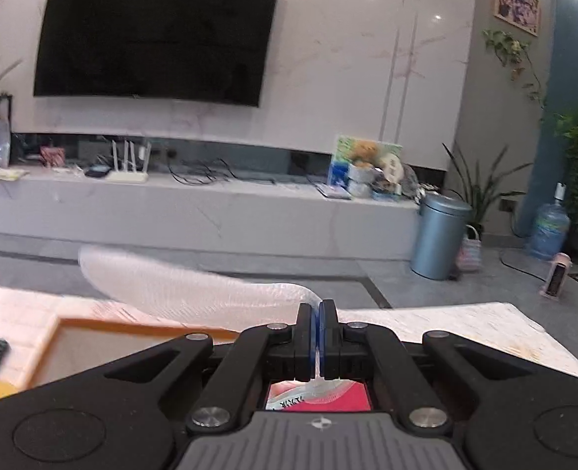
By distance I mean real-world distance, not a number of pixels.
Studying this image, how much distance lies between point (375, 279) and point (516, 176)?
4.606 feet

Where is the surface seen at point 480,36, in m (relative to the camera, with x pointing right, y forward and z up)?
(1.149, 1.806, 1.212)

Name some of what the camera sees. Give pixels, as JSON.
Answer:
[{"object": "bubble-wrap sheet", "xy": [180, 287]}]

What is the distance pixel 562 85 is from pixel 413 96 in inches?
52.57

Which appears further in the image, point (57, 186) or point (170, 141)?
point (170, 141)

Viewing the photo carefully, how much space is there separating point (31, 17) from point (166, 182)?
1241mm

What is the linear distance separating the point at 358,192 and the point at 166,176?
0.97 meters

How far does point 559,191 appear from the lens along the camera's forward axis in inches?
84.51

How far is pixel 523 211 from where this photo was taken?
231.8 cm

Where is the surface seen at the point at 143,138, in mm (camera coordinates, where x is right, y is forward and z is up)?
(-746, 1733, 477)

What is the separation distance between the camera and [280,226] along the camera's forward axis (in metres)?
1.76

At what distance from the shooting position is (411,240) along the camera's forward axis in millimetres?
1906

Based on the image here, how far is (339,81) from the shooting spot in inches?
70.43

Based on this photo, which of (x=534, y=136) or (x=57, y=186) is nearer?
(x=57, y=186)

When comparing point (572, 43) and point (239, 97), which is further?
point (572, 43)

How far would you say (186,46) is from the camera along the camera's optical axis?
1.52 meters

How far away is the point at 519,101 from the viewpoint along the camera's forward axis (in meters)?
2.00

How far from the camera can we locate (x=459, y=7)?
170.8cm
